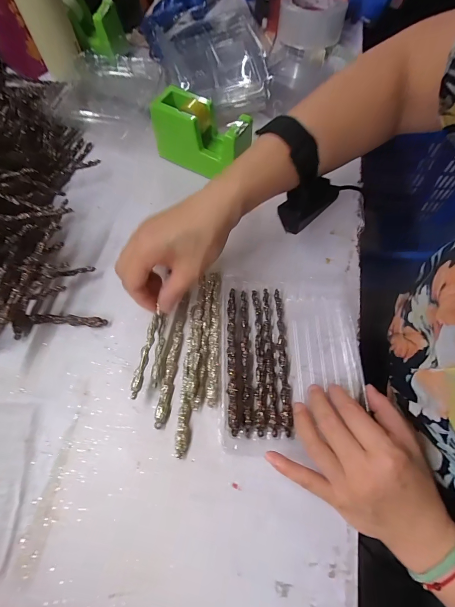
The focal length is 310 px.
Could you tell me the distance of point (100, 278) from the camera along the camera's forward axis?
14.67 inches

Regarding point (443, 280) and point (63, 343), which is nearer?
point (443, 280)

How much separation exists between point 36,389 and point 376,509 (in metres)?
0.339

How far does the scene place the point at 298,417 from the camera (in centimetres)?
28.1

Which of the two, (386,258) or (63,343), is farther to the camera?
(386,258)

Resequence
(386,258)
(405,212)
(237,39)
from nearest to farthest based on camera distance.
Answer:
(237,39) → (386,258) → (405,212)

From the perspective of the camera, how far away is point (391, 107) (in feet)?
0.974

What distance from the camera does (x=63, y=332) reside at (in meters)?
0.344

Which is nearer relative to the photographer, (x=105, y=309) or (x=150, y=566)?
(x=150, y=566)

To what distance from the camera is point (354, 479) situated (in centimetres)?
24.1

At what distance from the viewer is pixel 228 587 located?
252 mm

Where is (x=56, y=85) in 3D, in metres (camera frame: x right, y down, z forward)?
(-0.272, -0.345, 0.489)

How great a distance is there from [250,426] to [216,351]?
0.272ft

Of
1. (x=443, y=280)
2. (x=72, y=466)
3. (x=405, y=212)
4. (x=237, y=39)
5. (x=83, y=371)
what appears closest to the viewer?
(x=443, y=280)

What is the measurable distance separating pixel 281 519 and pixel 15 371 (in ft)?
1.012

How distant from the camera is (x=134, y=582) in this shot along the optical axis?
0.830 feet

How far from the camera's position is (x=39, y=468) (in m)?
0.286

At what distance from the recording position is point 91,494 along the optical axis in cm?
27.9

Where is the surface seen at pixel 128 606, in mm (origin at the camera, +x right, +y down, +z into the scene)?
(-83, 251, 246)

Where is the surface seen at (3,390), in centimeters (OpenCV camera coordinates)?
(-23.8, 9.2, 31.7)

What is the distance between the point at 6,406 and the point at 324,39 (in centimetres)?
72.7

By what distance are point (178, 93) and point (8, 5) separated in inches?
11.99

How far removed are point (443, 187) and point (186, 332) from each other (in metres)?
1.224
